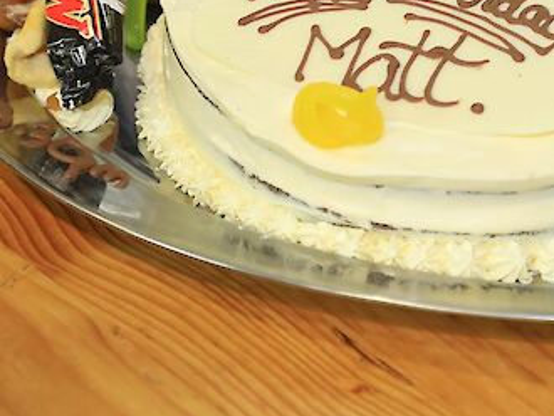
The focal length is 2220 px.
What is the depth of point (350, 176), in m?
1.021
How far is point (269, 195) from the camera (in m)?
1.058
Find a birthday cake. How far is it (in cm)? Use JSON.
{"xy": [460, 67], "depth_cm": 106.3}
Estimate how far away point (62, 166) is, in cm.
108.0
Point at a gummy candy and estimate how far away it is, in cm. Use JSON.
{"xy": [336, 116], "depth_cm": 102.9}
